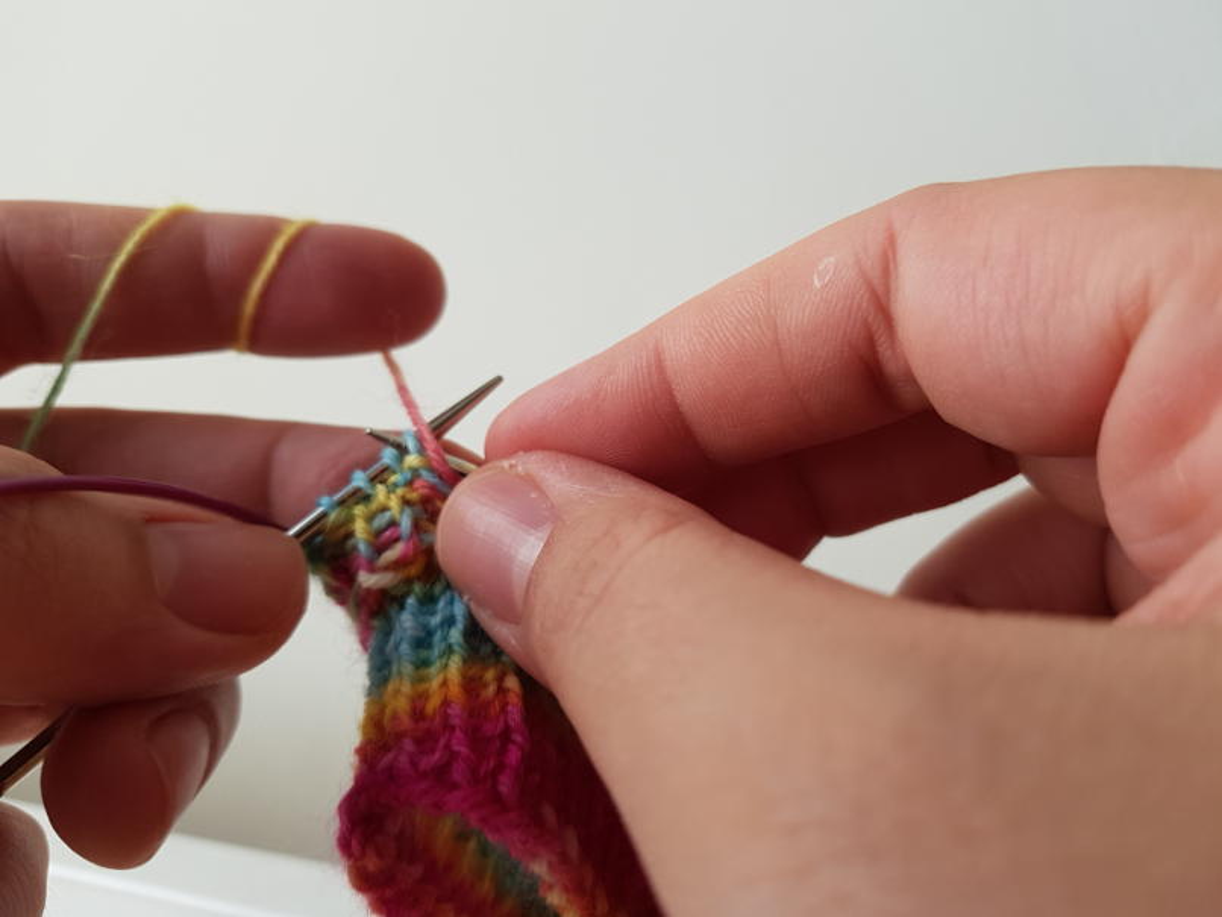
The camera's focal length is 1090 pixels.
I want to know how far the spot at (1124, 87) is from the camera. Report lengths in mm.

The distance from the camera to the spot at (1124, 87) comes out to 162 millimeters.

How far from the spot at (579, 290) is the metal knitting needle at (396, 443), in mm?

The distance of the metal knitting needle at (396, 443) from the spot at (579, 290) is about 60 millimeters.

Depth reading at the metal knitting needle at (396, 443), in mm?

Measured from the camera, the metal knitting needle at (396, 443) is 114 millimeters away.

